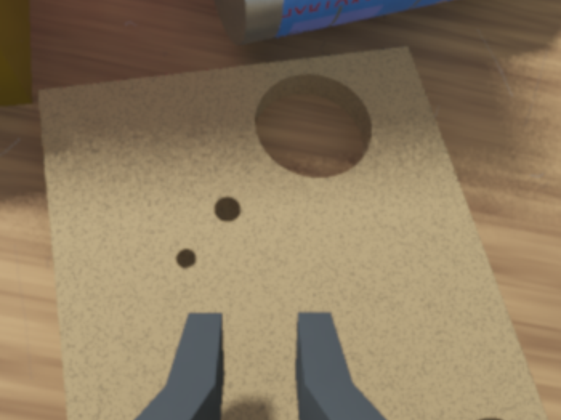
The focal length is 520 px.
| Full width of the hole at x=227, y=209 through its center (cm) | 1.0 |
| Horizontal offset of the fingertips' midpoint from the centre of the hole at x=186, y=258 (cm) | 4.0 |
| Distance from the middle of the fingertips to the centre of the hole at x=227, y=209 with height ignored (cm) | 5.2 |
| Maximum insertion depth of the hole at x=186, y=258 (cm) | 0.7 |
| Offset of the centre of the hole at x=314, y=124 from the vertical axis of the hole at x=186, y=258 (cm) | 7.4 |
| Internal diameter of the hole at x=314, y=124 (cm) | 4.8 |
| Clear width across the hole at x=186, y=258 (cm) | 0.7 |
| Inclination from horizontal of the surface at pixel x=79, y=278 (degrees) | 0 |
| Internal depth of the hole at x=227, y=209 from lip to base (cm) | 1.0 |
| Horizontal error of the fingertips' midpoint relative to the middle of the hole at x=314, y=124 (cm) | 9.3 |
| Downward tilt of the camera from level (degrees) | 68 |
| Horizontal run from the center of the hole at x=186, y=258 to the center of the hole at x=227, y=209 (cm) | 2.4 |
